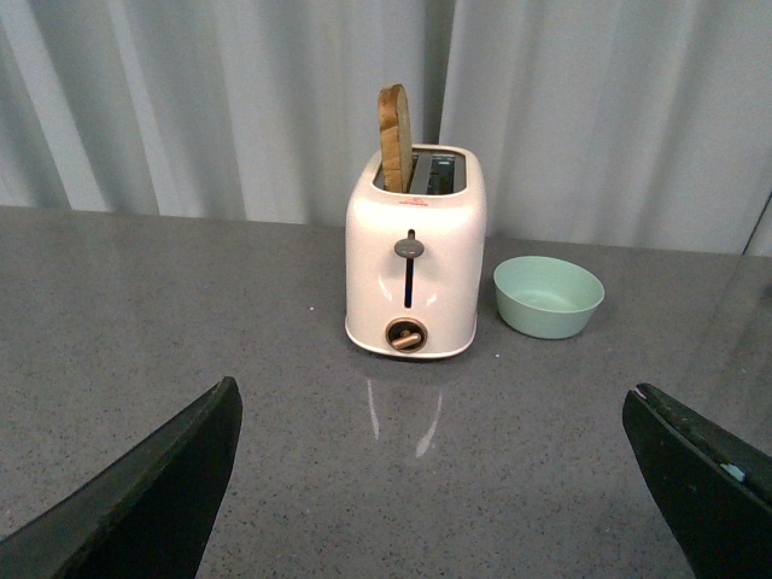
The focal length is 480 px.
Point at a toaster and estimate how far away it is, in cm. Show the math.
Pixel: (414, 241)
Edge pixels: (345, 251), (483, 251)
Size in pixels = 483 − 345 = 138 px
Real size ≈ 12.3 cm
Depth = focal length × real size ÷ size in pixels = 480 × 12.3 ÷ 138 = 42.8 cm
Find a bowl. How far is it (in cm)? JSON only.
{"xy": [548, 296], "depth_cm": 58.9}
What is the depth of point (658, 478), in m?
0.090
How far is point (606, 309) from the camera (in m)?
0.575
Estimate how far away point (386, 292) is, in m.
0.434
